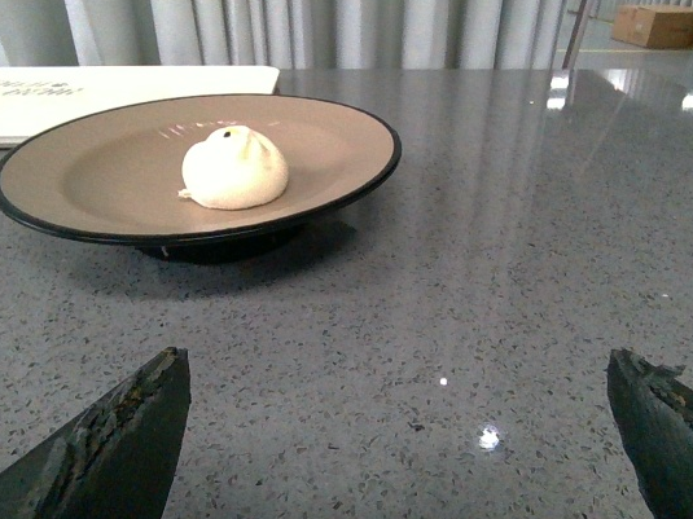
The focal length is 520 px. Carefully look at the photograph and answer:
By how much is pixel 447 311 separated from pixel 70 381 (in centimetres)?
16.6

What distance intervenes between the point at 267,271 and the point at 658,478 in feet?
0.699

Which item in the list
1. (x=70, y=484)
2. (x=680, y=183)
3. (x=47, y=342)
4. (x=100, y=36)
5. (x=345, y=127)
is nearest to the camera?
(x=70, y=484)

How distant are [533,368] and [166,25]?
667 millimetres

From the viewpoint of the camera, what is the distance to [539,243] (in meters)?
0.304

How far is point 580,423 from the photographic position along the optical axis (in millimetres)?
191

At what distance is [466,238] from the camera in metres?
0.309

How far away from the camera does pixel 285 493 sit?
0.165 m

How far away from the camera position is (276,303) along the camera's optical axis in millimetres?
251

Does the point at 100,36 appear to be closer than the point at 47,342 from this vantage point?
No

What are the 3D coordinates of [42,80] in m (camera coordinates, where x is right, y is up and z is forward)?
(-0.376, 0.221, 0.625)

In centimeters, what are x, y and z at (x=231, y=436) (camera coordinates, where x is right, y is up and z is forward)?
(-4.1, -6.3, 18.3)

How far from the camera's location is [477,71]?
2.358ft

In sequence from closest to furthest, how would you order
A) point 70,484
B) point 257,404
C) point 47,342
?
point 70,484
point 257,404
point 47,342

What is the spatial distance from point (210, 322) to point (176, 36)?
0.580 meters

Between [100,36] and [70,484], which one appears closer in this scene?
[70,484]

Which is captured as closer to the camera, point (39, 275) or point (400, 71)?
point (39, 275)

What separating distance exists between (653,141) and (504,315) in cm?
33.6

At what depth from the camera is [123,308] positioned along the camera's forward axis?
0.806 feet

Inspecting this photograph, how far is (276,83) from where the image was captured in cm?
60.9

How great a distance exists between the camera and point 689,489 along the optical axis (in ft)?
0.261

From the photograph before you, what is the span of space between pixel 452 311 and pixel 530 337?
0.121 ft

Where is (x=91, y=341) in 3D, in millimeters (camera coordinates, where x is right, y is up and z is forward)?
(-112, -36, 226)
